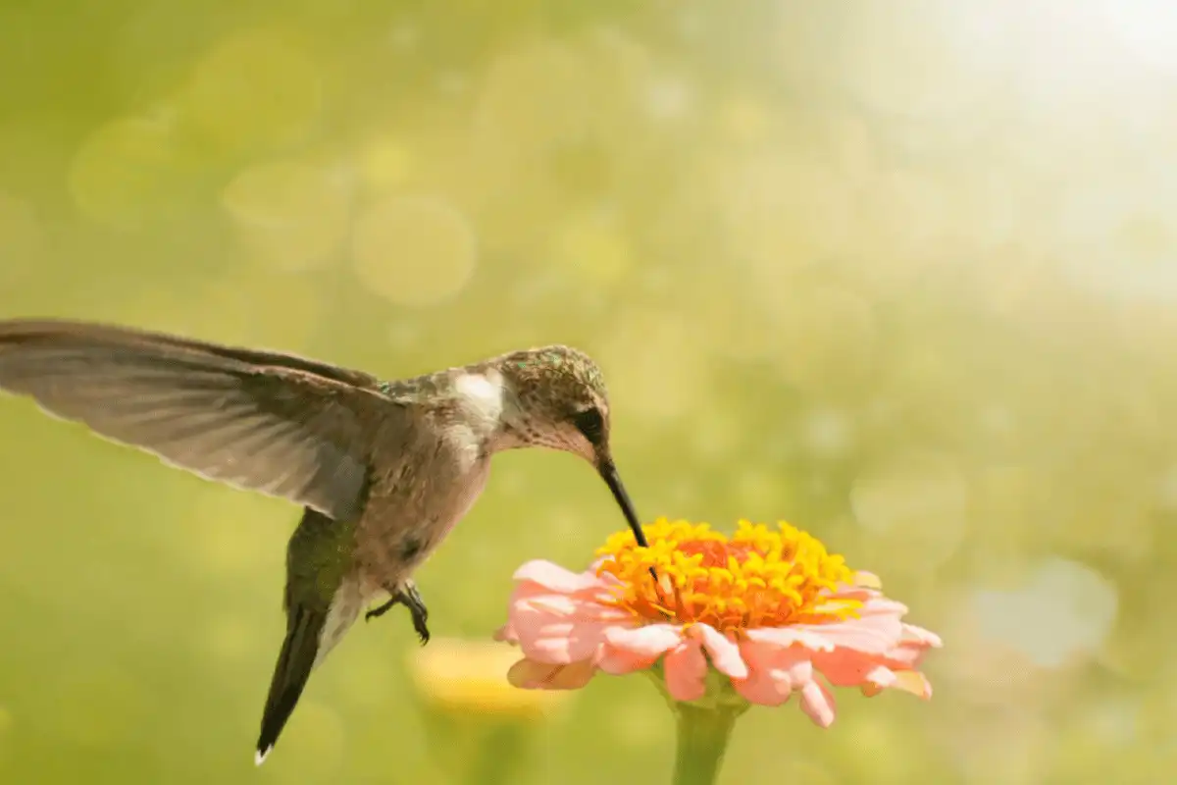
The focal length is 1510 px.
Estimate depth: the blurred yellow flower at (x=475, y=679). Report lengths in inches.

10 in

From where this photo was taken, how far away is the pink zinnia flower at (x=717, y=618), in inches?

9 in

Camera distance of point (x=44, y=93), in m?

0.29 m

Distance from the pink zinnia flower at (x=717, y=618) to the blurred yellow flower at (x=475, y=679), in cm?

6 cm

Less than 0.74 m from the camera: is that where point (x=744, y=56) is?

yes

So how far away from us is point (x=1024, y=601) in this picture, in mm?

305 mm

